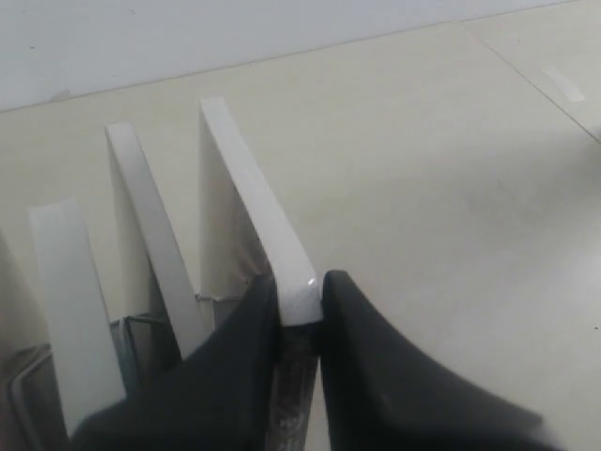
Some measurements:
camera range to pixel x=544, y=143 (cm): 58.0
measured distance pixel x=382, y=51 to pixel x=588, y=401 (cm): 48.8
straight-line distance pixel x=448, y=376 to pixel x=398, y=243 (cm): 38.9
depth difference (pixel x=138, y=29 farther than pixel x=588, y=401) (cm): 11.4
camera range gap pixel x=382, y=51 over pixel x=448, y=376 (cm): 59.2
